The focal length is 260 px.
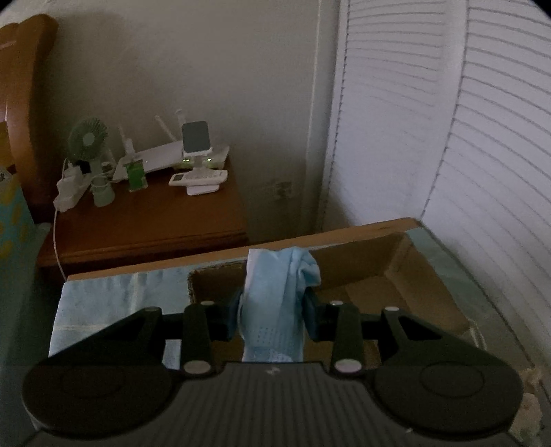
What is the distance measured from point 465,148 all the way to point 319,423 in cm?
40.8

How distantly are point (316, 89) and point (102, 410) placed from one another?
83.8cm

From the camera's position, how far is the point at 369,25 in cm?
44.8

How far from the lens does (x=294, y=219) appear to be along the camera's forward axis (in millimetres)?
1013

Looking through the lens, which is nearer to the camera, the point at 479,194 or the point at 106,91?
the point at 479,194

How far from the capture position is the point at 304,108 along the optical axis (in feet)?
2.45

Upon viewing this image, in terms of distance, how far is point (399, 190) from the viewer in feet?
1.66

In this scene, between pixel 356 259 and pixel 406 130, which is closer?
pixel 356 259

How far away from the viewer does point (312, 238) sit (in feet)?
1.16

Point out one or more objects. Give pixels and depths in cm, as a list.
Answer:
- crumpled light-blue pleated face mask (275, 295): 12.8 cm
- wooden nightstand (148, 223): 46.0 cm
- green fan (88, 140): 43.3 cm

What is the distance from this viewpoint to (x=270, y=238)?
3.395ft

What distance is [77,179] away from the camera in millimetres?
502

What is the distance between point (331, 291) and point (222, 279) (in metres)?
0.12

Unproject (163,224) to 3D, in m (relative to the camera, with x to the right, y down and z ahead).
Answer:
(-0.211, -0.011, 0.460)

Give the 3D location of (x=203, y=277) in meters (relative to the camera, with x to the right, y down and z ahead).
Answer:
(-0.060, 0.041, 0.212)

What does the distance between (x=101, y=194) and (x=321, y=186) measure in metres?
0.71

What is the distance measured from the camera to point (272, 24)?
1.835ft

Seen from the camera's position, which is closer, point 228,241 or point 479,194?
point 479,194
